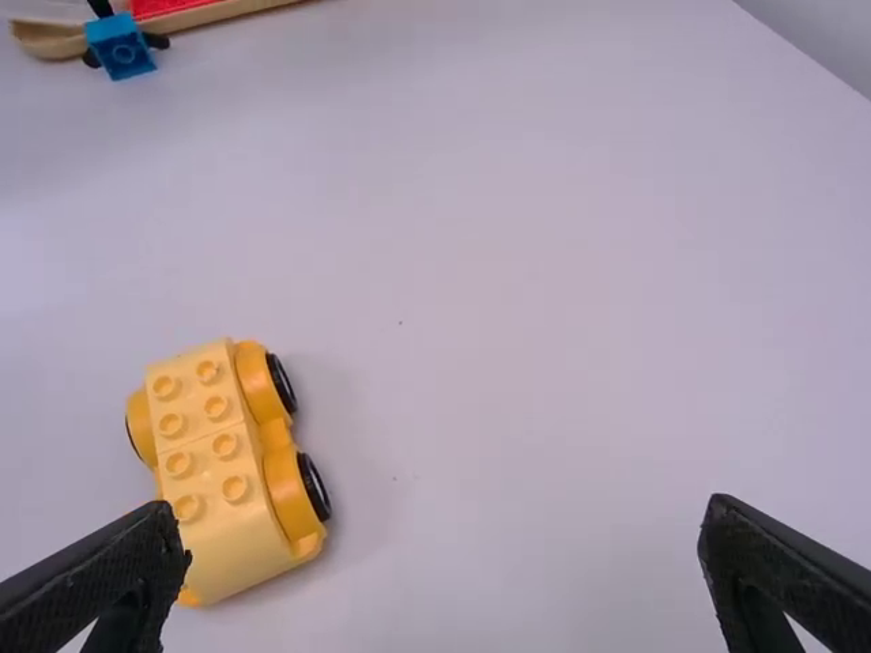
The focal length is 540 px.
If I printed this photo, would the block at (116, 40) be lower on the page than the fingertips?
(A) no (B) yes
A
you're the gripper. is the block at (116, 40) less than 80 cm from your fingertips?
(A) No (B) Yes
B
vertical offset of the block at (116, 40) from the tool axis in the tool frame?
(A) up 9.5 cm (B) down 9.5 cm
A
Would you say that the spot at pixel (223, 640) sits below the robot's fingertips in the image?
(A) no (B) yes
B
